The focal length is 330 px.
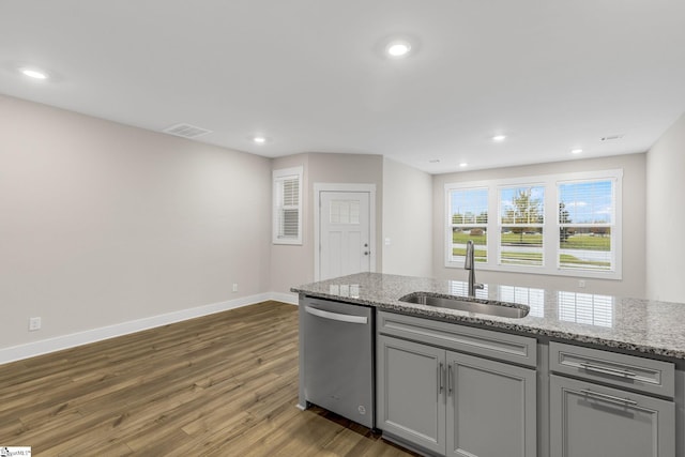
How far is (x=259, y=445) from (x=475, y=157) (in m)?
5.43

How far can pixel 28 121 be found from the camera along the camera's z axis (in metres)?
3.32

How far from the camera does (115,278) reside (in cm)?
396

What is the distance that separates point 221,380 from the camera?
2844mm

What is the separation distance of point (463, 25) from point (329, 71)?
3.51 feet

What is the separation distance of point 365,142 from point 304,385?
11.6 ft

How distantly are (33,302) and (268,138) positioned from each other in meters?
3.22

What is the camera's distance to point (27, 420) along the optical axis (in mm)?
2244

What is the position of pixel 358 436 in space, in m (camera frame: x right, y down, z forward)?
(0.10, 1.32, 2.08)

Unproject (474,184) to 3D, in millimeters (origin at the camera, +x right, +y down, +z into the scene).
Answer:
(2831, -940, 7000)

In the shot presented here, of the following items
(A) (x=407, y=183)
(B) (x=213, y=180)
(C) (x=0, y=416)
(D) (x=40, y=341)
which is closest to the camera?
(C) (x=0, y=416)

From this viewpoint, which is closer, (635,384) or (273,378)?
(635,384)

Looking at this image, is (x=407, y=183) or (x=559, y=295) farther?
(x=407, y=183)

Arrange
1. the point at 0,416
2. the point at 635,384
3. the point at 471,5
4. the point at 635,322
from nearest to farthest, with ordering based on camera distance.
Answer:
the point at 635,384, the point at 635,322, the point at 471,5, the point at 0,416

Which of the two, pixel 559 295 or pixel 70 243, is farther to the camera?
pixel 70 243

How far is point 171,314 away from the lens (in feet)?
14.8

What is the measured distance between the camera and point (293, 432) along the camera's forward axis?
212 centimetres

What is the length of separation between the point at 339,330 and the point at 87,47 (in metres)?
2.66

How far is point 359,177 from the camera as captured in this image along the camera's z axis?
5.59 meters

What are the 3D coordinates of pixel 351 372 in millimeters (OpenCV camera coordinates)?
(59, 932, 2107)

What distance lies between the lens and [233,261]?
5.34 metres

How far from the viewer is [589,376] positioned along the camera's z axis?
1390 mm

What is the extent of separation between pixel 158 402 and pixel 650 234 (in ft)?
22.4
